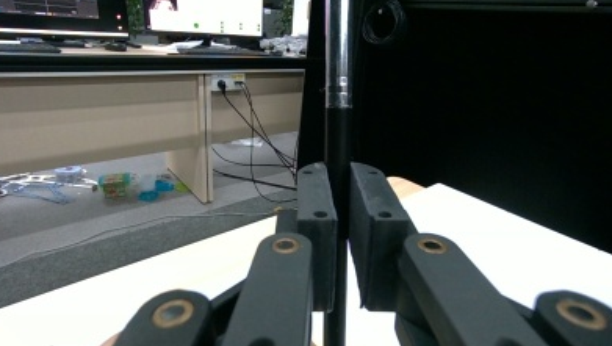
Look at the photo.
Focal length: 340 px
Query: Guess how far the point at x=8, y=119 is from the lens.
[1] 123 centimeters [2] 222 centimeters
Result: [1]
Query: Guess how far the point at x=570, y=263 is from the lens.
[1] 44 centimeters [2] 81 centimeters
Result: [1]
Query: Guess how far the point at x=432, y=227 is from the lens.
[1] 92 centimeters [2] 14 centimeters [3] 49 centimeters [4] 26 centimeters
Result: [3]
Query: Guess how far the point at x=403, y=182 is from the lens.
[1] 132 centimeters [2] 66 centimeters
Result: [2]
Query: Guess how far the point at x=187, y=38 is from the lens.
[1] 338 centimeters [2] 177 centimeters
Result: [2]
